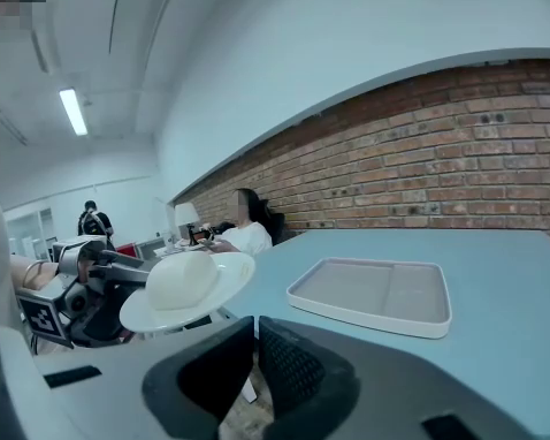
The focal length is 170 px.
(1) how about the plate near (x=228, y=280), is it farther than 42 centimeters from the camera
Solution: no
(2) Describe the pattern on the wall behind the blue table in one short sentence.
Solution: The wall has a pattern of reddish-brown bricks laid in rows with lighter mortar lines.
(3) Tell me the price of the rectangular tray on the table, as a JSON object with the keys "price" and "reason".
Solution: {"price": null, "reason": "The tray's price can't be told from the photo."}
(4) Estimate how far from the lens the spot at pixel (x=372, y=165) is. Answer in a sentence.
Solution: The z-distance from the camera to the spot at pixel (x=372, y=165) is 81.1 centimeters.
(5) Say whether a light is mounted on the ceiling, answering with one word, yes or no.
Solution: Yes
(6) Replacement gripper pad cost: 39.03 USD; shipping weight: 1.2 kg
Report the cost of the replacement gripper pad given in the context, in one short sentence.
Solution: The replacement gripper pad costs 39.03 USD.
